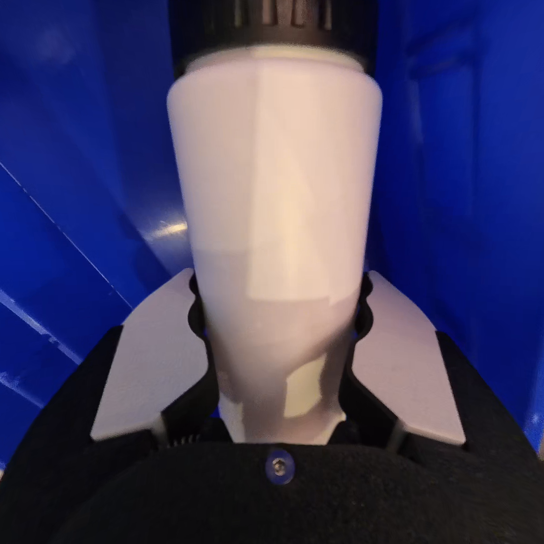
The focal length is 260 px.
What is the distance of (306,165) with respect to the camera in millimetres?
70

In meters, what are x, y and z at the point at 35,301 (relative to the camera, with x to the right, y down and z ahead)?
(-0.125, 0.017, 0.144)

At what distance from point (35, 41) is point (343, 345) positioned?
0.607 ft

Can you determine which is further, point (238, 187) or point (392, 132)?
point (392, 132)

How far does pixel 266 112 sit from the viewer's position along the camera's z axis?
0.212 feet

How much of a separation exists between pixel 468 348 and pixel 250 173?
10.5cm

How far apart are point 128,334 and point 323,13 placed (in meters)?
0.100

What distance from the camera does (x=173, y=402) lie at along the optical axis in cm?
6.3

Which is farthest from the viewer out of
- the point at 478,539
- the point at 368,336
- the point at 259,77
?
the point at 368,336

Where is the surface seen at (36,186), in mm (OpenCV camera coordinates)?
(-131, -47, 154)

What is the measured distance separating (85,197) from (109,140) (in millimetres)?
37

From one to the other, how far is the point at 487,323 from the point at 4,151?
235 mm

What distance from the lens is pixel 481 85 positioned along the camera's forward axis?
58 millimetres

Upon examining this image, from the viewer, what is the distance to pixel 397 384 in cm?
6.7

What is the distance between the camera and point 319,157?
69 mm

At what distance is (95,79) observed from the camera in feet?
0.417

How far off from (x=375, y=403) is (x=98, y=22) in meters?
0.177

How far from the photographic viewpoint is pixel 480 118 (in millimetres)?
61

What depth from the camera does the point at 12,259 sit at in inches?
5.52

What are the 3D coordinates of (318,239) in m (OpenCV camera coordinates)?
(0.014, -0.009, 0.079)

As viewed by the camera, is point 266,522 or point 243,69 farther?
point 243,69

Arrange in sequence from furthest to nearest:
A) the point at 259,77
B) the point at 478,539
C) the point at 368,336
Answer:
1. the point at 368,336
2. the point at 259,77
3. the point at 478,539

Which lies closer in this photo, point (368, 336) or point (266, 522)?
point (266, 522)
